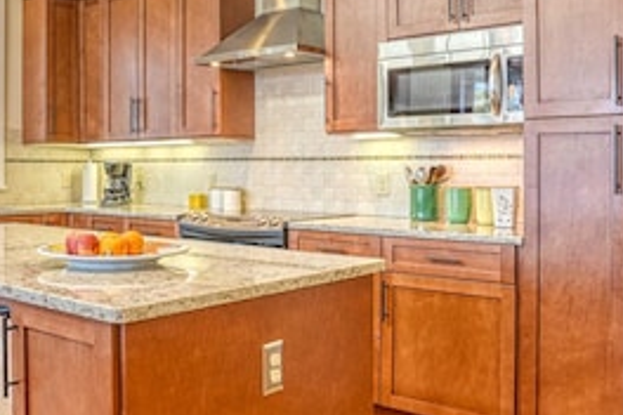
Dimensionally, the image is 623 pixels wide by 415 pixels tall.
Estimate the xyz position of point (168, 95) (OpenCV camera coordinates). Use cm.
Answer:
(-94, -73, 472)

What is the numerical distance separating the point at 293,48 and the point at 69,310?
261 centimetres

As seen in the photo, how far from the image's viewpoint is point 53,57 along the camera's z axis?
5.11 meters

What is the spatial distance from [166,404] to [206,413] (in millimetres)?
124

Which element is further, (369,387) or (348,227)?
(348,227)

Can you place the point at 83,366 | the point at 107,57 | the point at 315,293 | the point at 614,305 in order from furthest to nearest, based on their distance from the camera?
the point at 107,57, the point at 614,305, the point at 315,293, the point at 83,366

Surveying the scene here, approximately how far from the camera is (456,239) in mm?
3170

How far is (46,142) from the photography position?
16.8ft

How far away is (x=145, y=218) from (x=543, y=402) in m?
2.47

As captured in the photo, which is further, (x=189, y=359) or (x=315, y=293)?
(x=315, y=293)

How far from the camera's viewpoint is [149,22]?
481cm

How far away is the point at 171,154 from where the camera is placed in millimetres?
5243

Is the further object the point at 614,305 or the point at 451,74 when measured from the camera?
the point at 451,74

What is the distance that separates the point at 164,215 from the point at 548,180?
7.60 feet

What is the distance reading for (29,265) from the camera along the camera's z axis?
6.61 feet

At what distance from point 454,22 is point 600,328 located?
4.85 ft

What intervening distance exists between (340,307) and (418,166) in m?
1.97

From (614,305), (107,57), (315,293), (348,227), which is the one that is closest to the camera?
(315,293)

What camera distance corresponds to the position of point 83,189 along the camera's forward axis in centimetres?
557

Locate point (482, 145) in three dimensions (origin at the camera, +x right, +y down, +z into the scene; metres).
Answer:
(0.82, -0.31, 3.71)

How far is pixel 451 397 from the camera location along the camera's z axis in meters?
3.26

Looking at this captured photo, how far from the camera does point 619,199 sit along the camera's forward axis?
2.83m

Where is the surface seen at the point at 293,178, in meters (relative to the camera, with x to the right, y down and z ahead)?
(-0.12, -0.19, 4.52)
